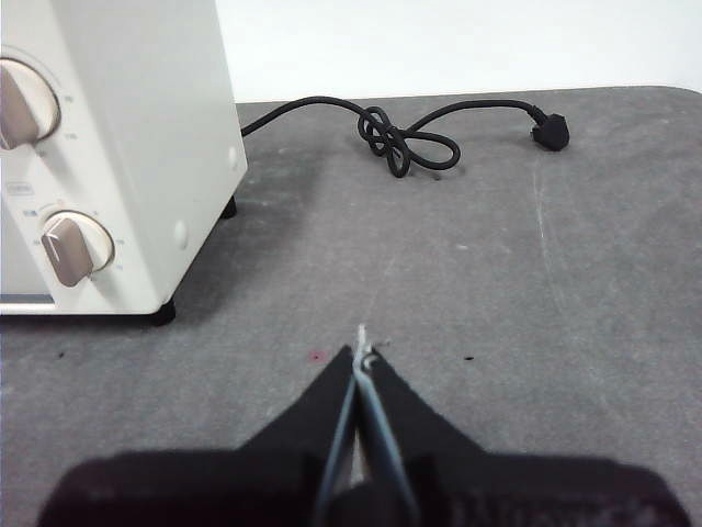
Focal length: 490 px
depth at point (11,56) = 211 mm
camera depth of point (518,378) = 275 mm
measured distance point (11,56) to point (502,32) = 599 mm
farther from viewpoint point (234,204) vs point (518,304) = Point (234,204)
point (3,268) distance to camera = 283 mm
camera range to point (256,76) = 706 mm
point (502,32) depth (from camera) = 656 mm
